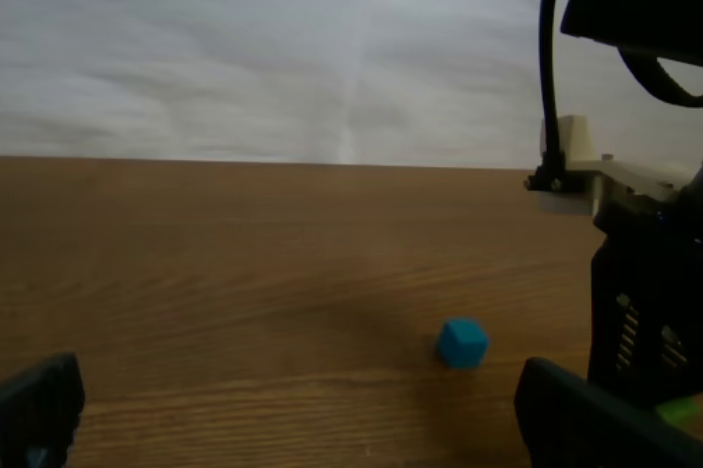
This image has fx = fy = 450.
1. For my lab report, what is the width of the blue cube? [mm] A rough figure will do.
36 millimetres
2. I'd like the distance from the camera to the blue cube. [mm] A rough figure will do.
345 millimetres
